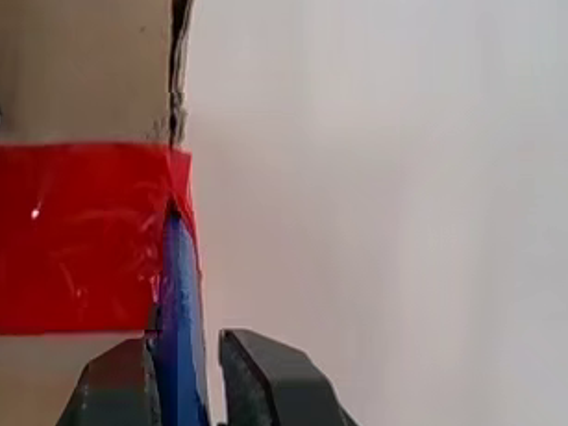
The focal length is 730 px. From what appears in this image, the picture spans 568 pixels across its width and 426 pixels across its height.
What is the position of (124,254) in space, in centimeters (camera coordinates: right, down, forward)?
(-3.0, 0.8, 13.6)

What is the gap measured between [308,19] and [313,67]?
1.9 centimetres

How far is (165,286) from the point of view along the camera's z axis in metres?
0.121

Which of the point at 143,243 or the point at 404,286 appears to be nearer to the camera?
the point at 143,243

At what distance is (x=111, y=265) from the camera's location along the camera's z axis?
135mm

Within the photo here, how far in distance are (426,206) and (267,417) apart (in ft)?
0.584

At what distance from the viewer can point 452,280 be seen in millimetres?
235

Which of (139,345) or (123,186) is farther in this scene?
(123,186)

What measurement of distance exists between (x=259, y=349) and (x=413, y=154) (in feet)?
0.565

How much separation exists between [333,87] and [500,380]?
0.352 feet

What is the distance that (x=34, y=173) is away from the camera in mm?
144

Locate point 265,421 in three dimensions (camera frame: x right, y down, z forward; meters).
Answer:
(-0.002, 0.021, 0.073)

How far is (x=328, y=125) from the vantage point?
25.1 centimetres

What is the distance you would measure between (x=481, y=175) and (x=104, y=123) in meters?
0.142

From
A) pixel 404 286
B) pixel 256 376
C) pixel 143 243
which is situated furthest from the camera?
pixel 404 286

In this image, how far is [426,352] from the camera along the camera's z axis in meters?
0.224

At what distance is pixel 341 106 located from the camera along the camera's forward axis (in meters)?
0.255

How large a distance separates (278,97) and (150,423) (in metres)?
0.192

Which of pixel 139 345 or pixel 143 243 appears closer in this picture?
pixel 139 345

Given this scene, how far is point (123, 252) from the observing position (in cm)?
13.7

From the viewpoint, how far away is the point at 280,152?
9.58 inches

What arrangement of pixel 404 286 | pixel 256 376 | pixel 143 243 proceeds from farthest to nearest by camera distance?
pixel 404 286 → pixel 143 243 → pixel 256 376

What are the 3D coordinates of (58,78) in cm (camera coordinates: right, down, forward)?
(-4.8, -2.9, 15.5)
